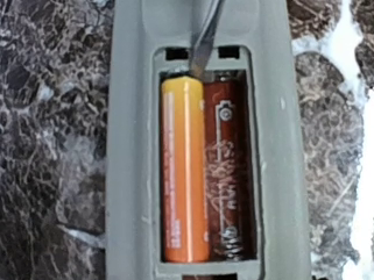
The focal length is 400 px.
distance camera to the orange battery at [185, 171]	8.8 cm.
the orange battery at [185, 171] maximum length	4.3 cm.
